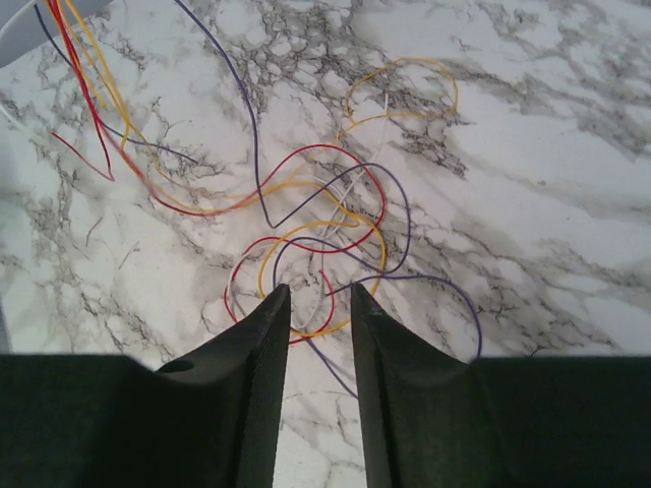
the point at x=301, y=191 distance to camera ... 342 millimetres.
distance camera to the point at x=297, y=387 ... 271 millimetres.
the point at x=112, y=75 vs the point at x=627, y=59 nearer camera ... The point at x=627, y=59.
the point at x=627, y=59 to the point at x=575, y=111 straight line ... 71 millimetres.
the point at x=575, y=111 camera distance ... 322 millimetres.
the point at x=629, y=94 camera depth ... 319 millimetres.
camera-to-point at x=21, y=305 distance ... 350 millimetres.
